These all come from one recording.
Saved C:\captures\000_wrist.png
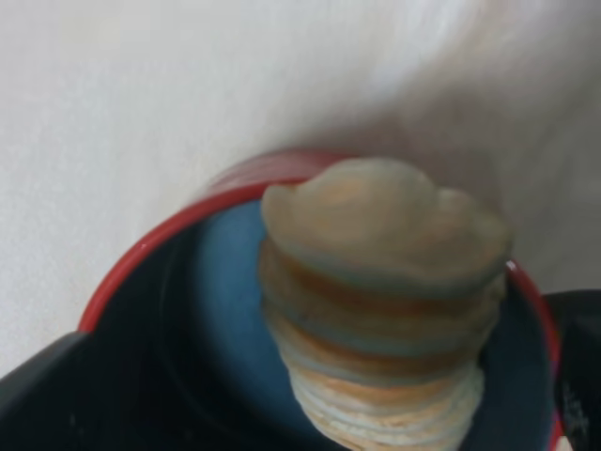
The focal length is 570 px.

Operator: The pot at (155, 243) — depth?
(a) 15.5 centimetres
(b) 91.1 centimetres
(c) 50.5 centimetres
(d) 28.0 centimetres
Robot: a
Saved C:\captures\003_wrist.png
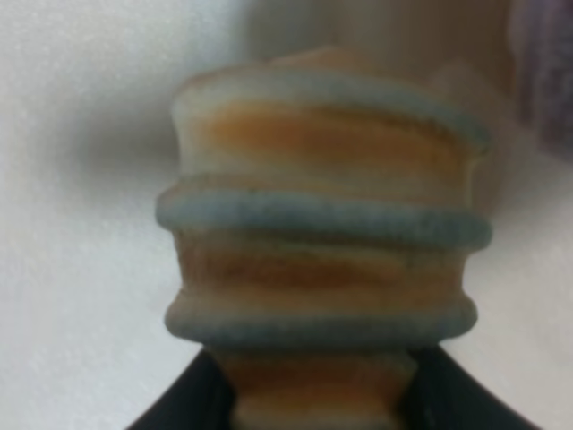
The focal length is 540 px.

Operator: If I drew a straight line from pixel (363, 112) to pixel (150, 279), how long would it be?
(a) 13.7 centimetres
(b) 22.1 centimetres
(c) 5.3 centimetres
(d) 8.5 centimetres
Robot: d
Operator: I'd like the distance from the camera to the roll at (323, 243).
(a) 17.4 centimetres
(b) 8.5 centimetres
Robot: b
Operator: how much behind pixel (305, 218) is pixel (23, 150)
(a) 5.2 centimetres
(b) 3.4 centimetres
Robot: a
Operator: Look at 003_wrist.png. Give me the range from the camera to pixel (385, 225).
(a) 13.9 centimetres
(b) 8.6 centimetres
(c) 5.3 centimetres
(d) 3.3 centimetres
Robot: b
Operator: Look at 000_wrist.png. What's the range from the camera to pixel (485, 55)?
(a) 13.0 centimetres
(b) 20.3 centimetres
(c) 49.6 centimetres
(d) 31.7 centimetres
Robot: b
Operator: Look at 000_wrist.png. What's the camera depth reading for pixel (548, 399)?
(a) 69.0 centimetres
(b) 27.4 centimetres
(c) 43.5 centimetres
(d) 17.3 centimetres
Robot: d
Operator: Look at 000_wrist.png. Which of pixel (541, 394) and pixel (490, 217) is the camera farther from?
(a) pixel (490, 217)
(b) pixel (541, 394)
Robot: b
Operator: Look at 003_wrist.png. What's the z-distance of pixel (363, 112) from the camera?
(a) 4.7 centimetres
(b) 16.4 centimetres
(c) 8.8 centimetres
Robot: c
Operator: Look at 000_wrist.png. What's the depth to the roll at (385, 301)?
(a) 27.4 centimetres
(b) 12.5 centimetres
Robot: b
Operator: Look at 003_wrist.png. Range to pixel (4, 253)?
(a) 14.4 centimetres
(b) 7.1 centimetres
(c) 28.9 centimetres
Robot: a
